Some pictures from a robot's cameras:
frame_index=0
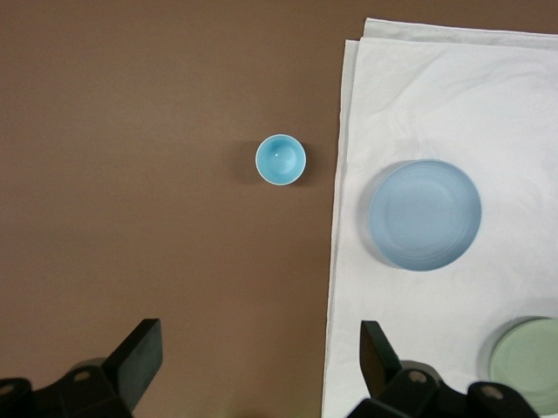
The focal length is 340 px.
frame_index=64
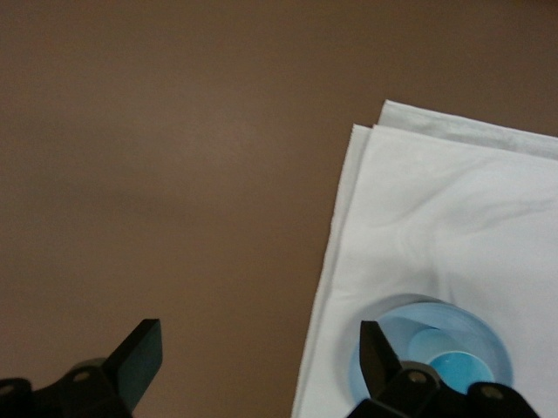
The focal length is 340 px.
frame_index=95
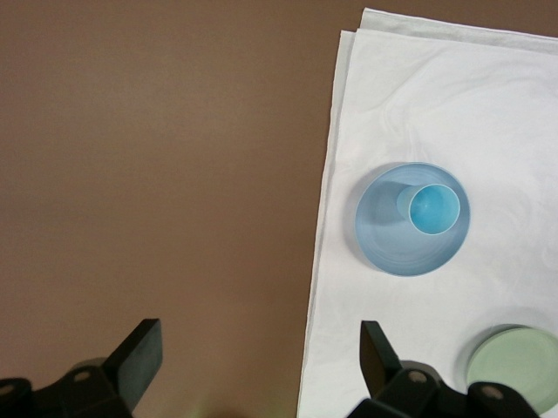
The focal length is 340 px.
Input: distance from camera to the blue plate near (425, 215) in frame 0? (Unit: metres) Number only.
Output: 0.595
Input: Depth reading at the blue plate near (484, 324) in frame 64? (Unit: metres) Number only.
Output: 0.416
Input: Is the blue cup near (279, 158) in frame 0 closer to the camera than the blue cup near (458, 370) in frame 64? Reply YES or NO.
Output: NO
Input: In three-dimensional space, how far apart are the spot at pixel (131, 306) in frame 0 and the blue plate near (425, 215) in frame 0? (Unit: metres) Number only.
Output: 0.569
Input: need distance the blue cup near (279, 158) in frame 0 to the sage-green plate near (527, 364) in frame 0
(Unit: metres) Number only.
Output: 0.618
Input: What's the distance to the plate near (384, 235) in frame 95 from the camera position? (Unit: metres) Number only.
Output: 0.584
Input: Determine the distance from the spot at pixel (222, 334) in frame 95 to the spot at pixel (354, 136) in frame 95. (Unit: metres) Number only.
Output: 0.431
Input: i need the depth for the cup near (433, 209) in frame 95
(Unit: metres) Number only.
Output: 0.537
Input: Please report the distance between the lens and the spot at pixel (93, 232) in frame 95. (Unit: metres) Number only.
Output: 0.590
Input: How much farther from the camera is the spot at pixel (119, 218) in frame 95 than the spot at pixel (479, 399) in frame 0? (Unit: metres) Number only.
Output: 0.492
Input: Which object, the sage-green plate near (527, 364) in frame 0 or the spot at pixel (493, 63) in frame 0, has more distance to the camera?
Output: sage-green plate near (527, 364) in frame 0
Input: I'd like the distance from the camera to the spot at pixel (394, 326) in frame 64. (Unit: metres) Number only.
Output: 0.432
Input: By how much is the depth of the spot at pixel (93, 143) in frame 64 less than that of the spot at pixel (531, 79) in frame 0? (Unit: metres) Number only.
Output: 0.100
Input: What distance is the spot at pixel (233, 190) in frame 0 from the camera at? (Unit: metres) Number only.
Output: 0.605
